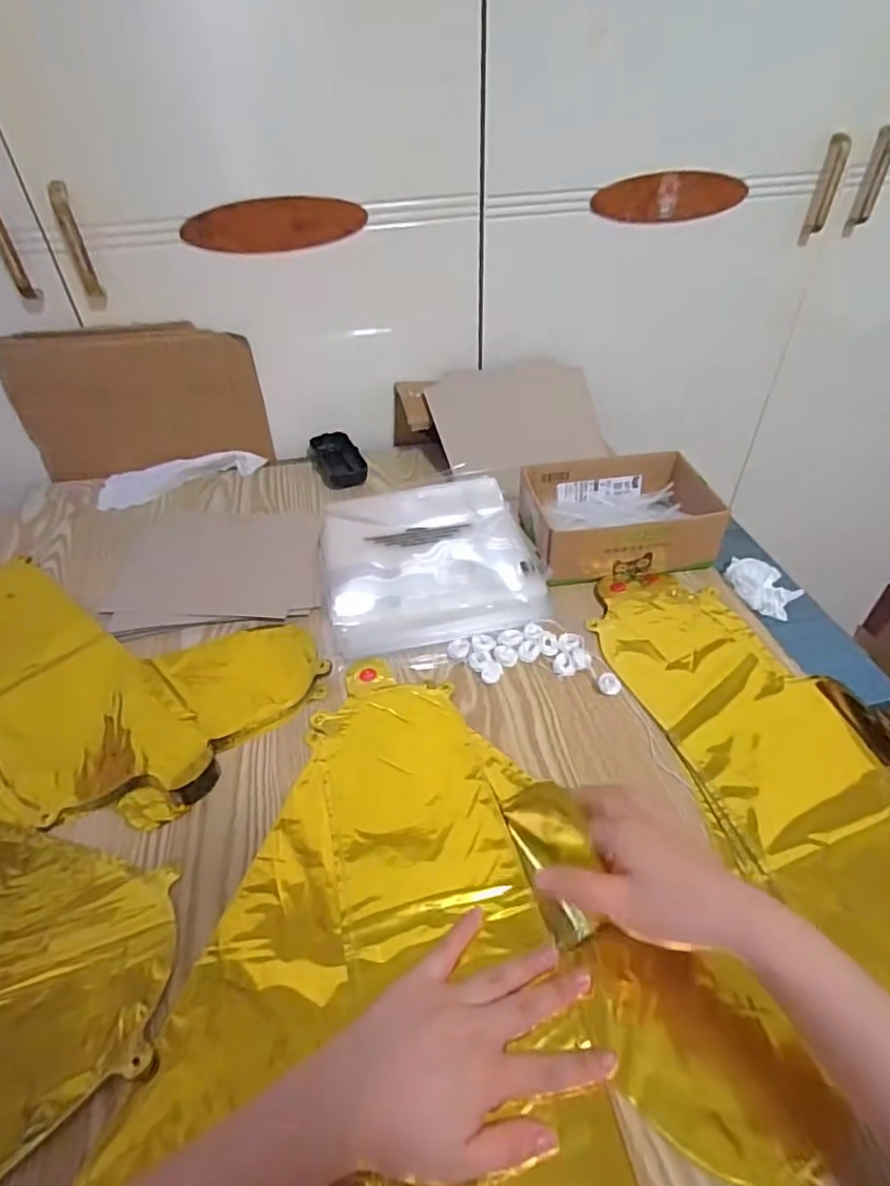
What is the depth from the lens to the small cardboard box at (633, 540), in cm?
64.6
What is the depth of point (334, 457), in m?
0.767
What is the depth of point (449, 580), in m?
0.628
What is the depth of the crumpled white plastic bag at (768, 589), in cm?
60.8
